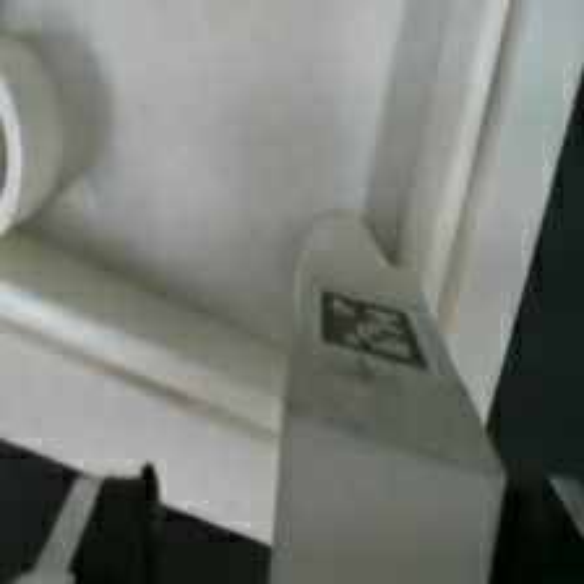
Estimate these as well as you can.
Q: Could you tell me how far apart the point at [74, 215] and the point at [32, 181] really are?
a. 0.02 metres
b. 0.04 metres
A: a. 0.02 metres
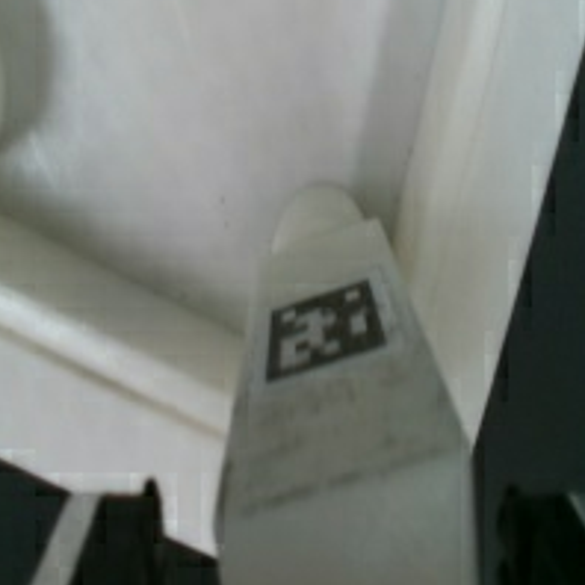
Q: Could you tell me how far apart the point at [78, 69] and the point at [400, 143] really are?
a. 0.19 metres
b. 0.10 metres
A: b. 0.10 metres
